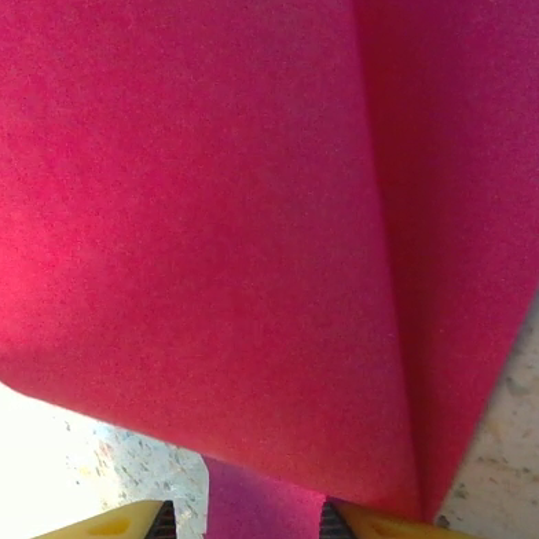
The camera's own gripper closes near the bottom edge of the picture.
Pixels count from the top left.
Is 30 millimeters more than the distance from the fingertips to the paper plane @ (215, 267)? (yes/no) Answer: no
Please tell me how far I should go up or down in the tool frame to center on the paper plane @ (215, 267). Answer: up: 43 millimeters
